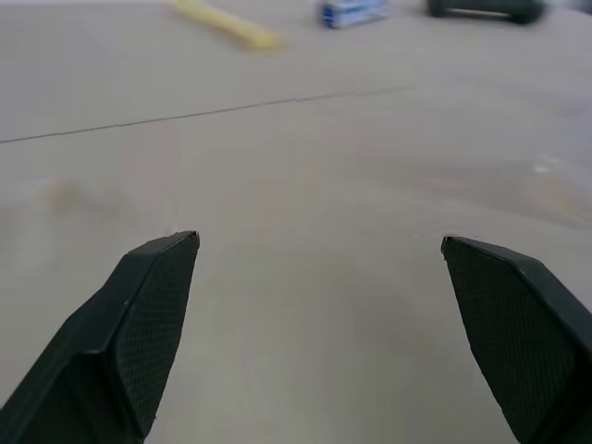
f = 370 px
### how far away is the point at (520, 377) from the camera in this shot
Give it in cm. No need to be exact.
approximately 7 centimetres

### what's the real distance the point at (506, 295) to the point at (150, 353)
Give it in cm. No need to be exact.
approximately 7 centimetres

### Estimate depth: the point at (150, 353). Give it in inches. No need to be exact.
approximately 3 inches

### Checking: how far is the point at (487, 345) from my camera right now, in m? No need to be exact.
approximately 0.08 metres

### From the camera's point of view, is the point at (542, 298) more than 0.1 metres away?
nope

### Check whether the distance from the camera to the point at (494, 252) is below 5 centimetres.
nope

